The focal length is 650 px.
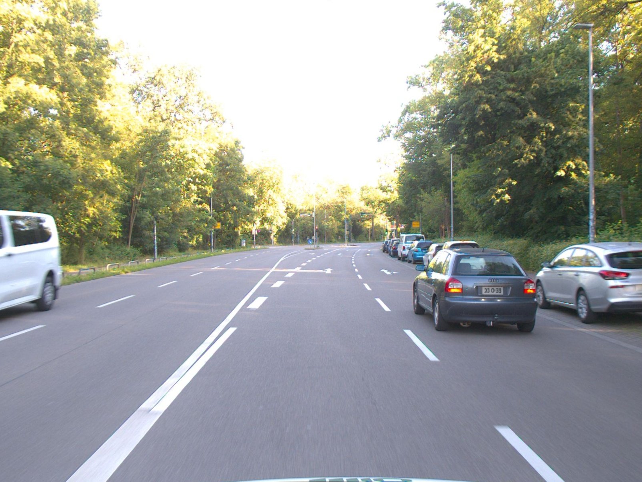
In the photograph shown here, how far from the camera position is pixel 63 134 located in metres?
26.4

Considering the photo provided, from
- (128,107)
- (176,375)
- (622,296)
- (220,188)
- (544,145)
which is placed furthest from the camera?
(220,188)

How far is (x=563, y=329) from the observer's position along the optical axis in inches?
449

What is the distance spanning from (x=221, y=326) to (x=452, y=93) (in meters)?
22.8

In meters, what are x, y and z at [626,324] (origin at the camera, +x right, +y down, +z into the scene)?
(5.59, 1.46, 11.82)

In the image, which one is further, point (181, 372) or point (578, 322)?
point (578, 322)

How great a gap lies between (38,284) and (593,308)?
10.8 m

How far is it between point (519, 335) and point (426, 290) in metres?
2.30

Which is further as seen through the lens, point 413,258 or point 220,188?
point 220,188

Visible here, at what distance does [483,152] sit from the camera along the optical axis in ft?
99.0

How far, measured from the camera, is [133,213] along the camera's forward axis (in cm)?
4683

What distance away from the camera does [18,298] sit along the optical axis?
12.0 meters

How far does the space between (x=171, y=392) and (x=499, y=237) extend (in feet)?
117

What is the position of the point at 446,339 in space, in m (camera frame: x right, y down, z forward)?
(1.96, 1.46, 10.10)

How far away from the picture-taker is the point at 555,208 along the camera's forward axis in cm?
2998

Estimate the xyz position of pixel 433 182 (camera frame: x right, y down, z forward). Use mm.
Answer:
(12565, -6223, 72487)

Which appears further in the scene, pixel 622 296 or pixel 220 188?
pixel 220 188

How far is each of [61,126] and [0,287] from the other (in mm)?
18015

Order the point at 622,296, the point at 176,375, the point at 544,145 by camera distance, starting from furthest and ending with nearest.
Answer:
the point at 544,145 → the point at 622,296 → the point at 176,375

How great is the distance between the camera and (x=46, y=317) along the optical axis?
40.4 feet

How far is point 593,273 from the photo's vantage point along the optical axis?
12.3m

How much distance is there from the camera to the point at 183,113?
69.0 meters

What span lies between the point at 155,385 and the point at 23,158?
76.4 feet
